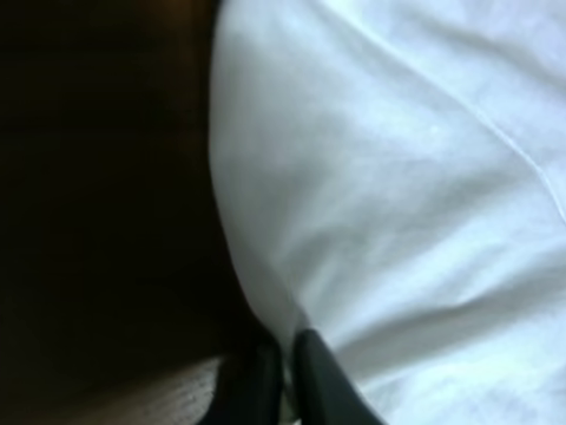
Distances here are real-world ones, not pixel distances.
Prompt: If I drew a straight line from the point at x=86, y=40 to the point at x=43, y=392, how long would it be? Use a full sentence.
Response: The straight-line distance between the point at x=86, y=40 and the point at x=43, y=392 is 8 cm.

Prompt: Say the depth of the point at x=43, y=392. Use a full sentence.
Response: The point at x=43, y=392 appears at a camera distance of 9 cm.

Prompt: dist the point at x=414, y=272 to the point at x=462, y=183? Use a full sentence.
Response: Going straight from the point at x=414, y=272 to the point at x=462, y=183 covers 3 cm.

